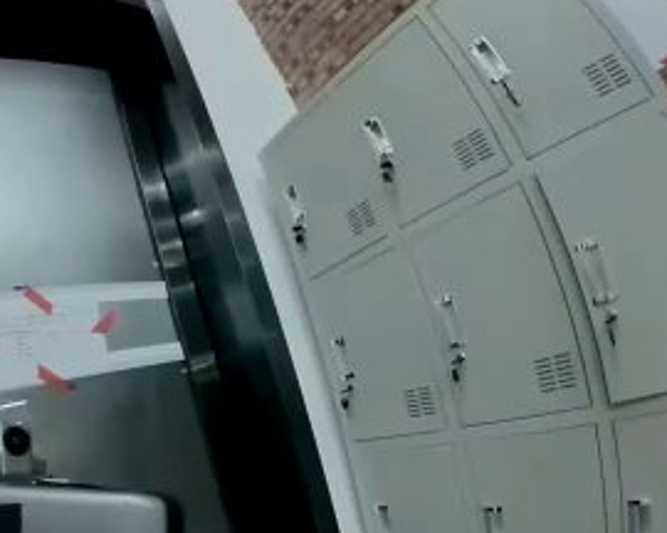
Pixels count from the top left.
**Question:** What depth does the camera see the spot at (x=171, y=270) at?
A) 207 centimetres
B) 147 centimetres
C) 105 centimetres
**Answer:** C

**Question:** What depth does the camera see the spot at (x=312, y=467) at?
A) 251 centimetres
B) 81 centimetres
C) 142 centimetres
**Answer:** B

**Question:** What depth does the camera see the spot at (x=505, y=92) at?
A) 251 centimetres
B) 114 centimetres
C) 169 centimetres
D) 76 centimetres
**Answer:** D

